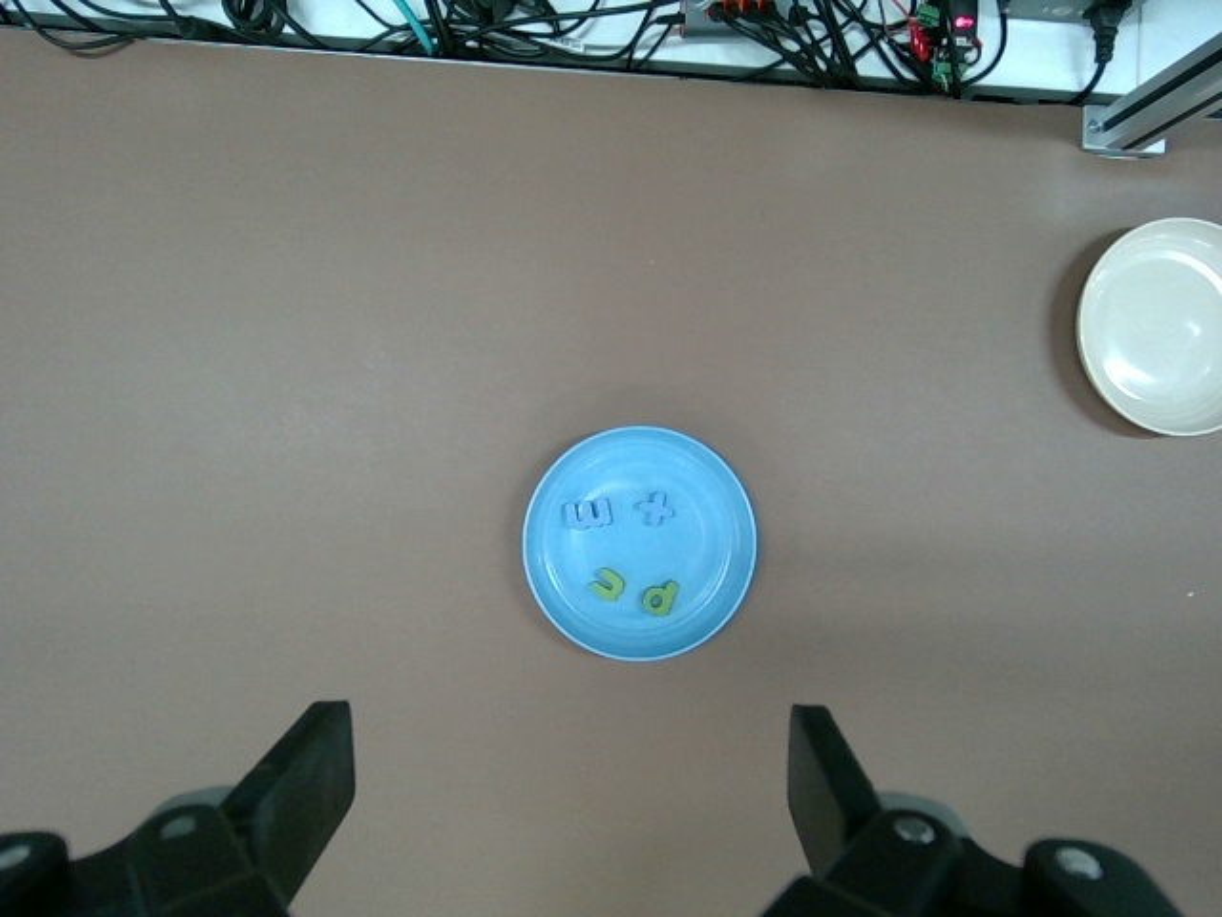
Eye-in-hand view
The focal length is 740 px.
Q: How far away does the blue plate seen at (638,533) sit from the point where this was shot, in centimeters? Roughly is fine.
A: 65 centimeters
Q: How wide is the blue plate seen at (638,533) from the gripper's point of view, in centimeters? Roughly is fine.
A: 20 centimeters
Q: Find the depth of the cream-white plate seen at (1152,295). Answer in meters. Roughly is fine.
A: 0.68 meters
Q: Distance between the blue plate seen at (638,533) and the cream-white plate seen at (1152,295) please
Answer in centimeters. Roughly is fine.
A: 52 centimeters
